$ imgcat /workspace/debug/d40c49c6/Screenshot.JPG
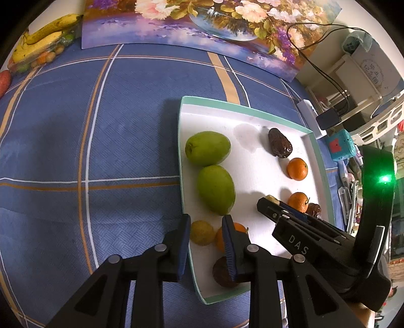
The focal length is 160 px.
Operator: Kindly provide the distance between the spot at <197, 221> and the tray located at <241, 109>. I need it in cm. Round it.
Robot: 17 centimetres
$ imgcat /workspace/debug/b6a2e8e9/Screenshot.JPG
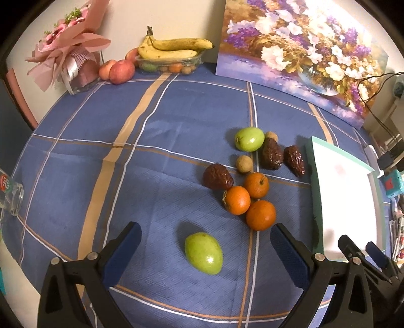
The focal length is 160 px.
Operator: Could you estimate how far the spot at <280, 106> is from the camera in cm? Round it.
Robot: 32 centimetres
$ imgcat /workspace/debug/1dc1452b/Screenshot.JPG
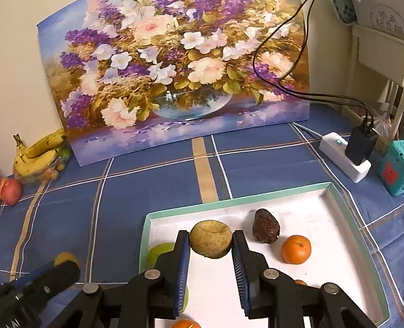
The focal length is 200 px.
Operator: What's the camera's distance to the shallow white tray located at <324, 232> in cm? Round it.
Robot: 24 centimetres
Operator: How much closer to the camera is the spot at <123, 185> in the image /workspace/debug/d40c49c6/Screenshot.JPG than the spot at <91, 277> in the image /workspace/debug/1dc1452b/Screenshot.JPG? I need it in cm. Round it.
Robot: 9 centimetres
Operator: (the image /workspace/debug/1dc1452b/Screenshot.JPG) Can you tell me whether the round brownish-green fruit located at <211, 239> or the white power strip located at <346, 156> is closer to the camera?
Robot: The round brownish-green fruit
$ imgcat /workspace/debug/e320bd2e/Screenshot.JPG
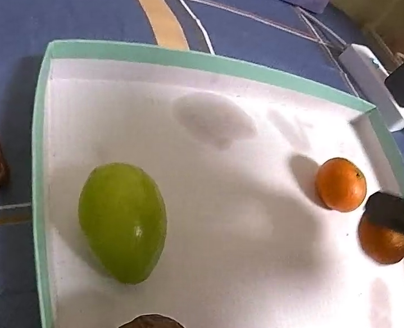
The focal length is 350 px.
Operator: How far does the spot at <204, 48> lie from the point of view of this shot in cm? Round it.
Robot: 28 centimetres
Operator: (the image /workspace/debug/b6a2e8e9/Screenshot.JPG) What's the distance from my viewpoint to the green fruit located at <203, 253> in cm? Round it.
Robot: 14 centimetres
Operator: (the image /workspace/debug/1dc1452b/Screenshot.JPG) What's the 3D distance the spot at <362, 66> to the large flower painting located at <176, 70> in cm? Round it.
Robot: 53 centimetres
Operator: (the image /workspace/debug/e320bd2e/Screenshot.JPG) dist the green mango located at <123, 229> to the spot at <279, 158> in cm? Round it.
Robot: 14 centimetres
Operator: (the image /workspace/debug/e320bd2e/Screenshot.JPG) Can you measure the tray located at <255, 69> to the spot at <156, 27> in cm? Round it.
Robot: 9 centimetres
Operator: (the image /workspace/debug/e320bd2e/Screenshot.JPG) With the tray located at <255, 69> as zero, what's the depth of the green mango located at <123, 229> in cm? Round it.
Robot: -12 centimetres
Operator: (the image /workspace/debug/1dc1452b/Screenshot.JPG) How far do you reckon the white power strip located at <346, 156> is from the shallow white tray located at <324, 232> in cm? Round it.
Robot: 17 centimetres
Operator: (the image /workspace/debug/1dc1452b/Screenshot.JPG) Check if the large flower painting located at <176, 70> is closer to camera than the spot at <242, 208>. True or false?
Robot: False
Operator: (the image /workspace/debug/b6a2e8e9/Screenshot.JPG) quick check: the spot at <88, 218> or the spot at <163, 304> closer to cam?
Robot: The spot at <163, 304>
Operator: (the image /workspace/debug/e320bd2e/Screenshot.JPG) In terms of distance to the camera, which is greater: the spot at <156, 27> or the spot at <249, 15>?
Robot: The spot at <249, 15>
